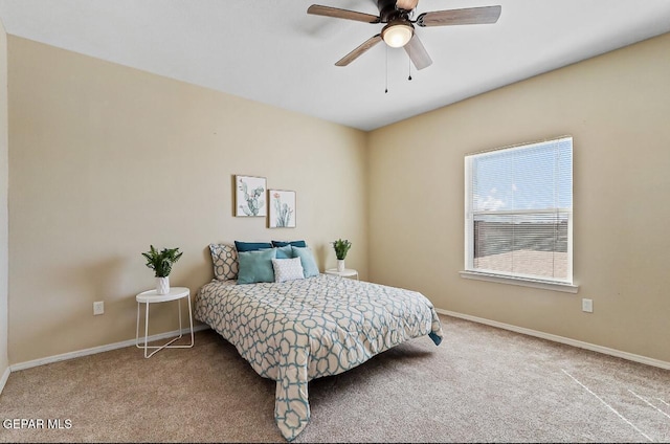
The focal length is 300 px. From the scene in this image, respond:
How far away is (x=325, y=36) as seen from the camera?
98.3 inches

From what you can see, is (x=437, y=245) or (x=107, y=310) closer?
(x=107, y=310)

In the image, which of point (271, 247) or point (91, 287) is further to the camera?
point (271, 247)

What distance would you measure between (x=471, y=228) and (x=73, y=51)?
453cm

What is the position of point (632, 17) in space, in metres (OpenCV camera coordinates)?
(2.25, -1.54, 2.29)

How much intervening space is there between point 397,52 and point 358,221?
2.71 meters

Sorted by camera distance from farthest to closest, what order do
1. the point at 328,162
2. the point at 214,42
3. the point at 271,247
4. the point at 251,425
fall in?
the point at 328,162
the point at 271,247
the point at 214,42
the point at 251,425

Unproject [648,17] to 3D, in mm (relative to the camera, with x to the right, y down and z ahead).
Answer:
(2370, -1547, 2289)

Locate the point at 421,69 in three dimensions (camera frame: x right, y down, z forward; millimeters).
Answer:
(791, -1395, 2773)

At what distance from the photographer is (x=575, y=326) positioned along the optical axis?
294cm

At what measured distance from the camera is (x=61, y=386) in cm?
222

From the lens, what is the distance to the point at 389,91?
11.7 feet

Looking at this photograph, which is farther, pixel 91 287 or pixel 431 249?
pixel 431 249

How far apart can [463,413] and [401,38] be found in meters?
2.49

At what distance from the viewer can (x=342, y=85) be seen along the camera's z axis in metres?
3.39

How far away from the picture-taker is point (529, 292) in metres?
3.25

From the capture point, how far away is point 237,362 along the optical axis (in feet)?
8.58

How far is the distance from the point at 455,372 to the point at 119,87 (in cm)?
400

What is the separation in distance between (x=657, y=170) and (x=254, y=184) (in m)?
3.93

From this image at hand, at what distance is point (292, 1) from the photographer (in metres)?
2.12

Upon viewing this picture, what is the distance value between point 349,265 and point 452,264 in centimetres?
160

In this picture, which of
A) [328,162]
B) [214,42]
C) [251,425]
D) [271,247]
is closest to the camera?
[251,425]

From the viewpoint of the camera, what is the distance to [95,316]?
9.27 feet
